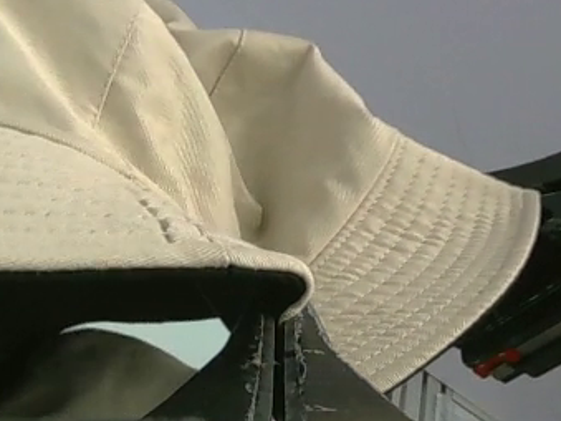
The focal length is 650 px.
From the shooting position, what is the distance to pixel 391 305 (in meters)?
0.188

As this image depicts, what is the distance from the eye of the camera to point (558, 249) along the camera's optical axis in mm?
237

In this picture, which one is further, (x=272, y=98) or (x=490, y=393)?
(x=490, y=393)

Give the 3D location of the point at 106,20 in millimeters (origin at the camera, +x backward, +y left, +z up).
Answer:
(-189, 50, 55)

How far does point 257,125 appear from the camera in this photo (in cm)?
24.6

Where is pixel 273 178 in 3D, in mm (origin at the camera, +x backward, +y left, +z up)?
(-233, 2, 12)

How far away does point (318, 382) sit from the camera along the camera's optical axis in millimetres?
94

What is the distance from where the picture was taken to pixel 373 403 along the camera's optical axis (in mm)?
86

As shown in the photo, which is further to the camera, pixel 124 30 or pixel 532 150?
pixel 532 150

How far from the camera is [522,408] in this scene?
2.796ft

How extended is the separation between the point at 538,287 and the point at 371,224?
0.262 ft

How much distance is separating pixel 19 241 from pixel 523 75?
0.654m

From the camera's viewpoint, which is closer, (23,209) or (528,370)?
(23,209)

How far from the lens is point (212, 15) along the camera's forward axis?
28.94 inches

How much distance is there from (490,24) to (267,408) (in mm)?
651

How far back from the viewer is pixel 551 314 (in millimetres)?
243

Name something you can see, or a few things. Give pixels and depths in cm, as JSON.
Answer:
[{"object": "brim", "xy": [50, 204], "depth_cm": 11.8}]
